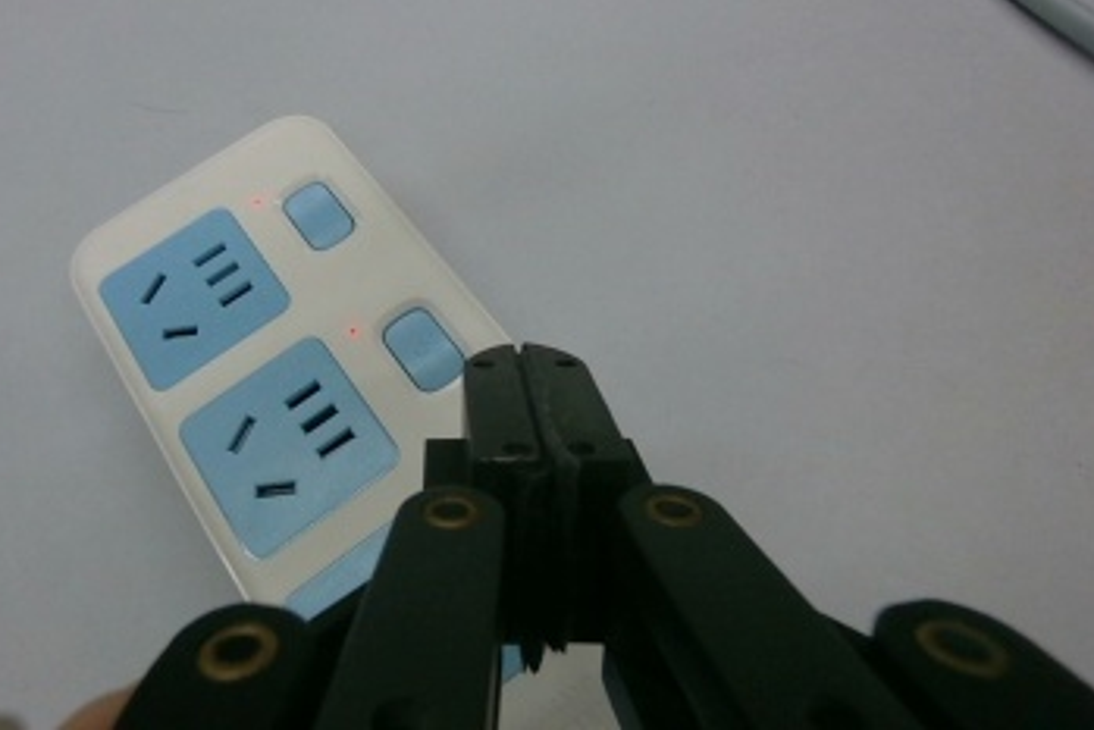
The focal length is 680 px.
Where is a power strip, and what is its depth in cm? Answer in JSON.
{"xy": [289, 324], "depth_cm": 14.4}
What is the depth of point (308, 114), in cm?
20.4
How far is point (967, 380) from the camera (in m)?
0.158
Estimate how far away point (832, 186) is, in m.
0.181
